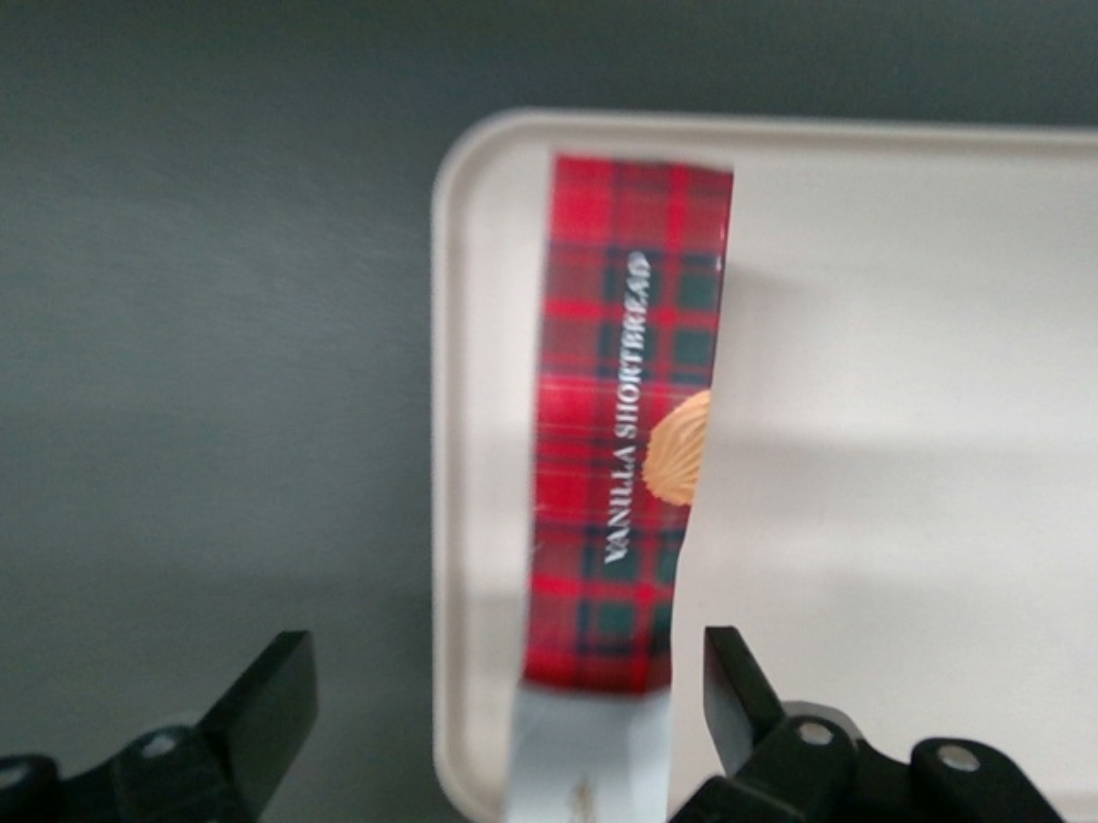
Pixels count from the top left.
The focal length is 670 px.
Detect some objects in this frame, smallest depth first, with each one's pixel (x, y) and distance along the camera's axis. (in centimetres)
red plaid shortbread box: [635, 268]; 14.5 cm
white plastic tray: [896, 510]; 25.8 cm

